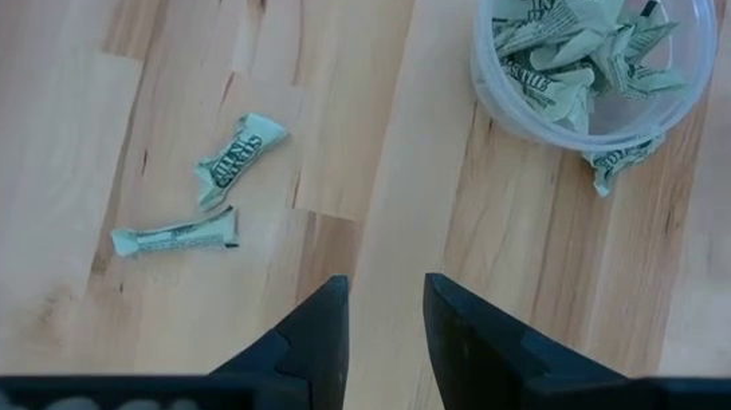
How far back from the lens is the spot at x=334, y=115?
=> about 23.1 cm
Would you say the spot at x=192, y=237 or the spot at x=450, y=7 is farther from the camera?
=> the spot at x=450, y=7
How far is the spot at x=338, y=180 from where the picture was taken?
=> about 22.9 cm
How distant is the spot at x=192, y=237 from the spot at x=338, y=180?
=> about 7.9 cm
